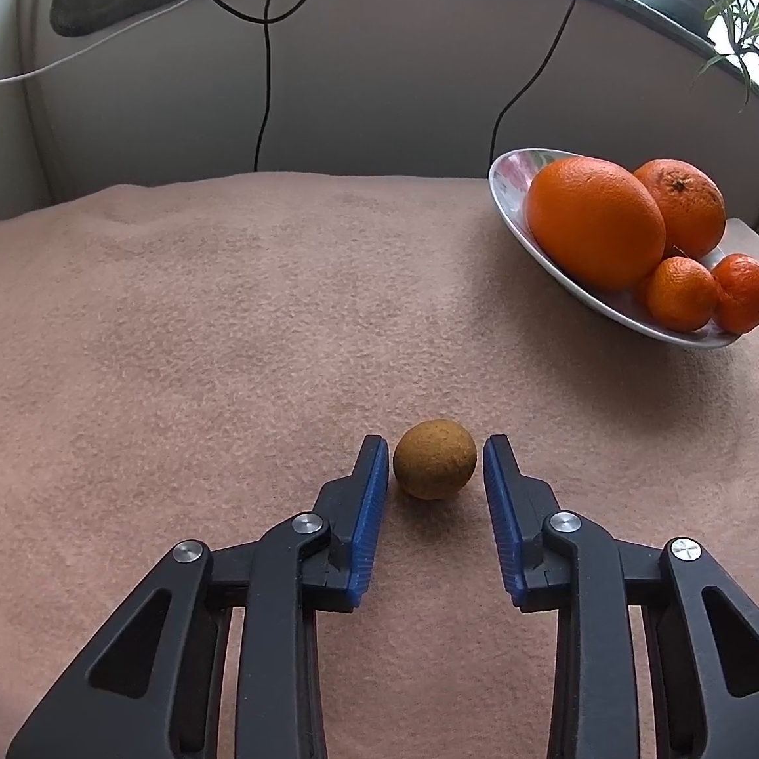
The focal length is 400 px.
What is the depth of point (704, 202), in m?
0.190
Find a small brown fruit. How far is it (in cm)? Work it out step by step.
Location: (435, 456)
Opposite edges: (434, 419), (434, 499)
Apparent size = 499 - 419 = 80 px
Physical size: about 2.5 cm
Depth = focal length * physical size / apparent size = 400 * 2.5 / 80 = 12.5 cm
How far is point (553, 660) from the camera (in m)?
0.093
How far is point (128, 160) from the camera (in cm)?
28.0
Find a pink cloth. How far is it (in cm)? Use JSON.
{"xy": [143, 370], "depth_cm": 12.7}
